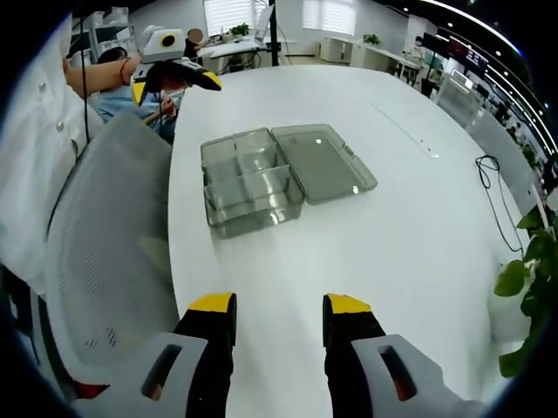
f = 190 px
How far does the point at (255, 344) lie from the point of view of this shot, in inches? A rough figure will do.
6
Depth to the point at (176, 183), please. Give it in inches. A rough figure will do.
11
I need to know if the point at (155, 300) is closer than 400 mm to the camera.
Yep
